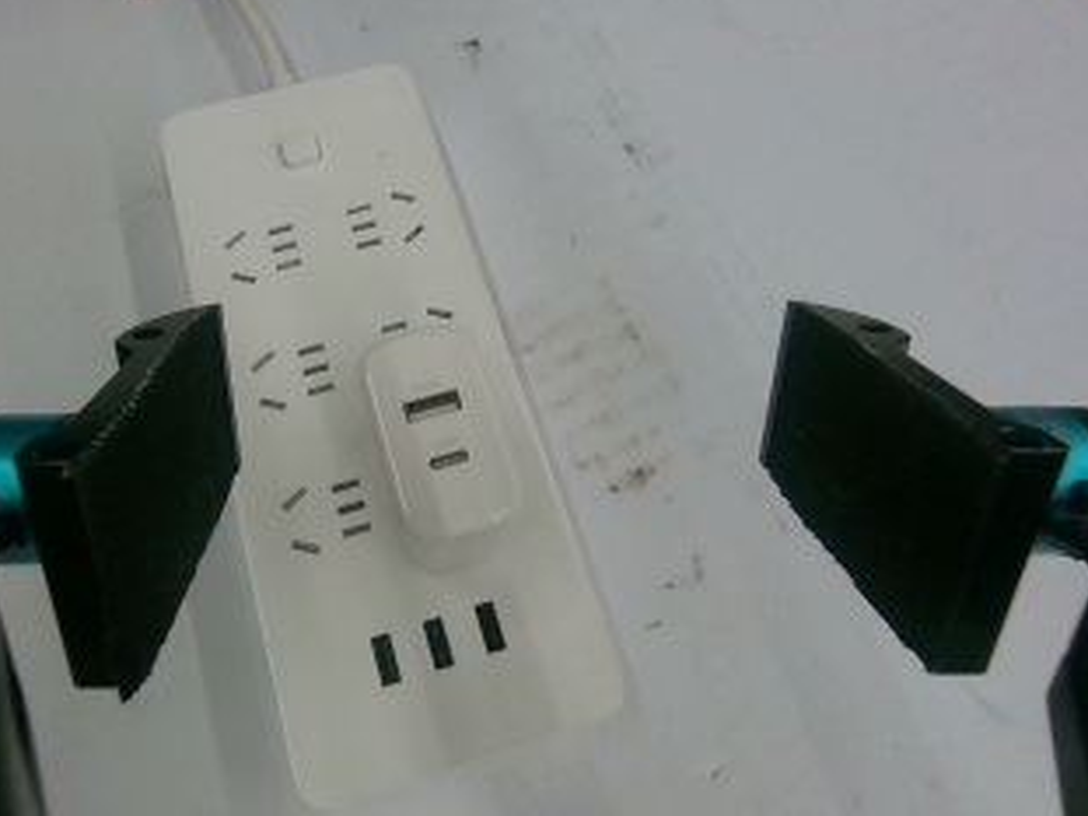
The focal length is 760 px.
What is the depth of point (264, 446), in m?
0.21
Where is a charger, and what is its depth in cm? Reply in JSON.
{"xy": [442, 439], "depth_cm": 21.0}
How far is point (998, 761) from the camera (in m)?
0.21
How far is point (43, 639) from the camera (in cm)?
22.3
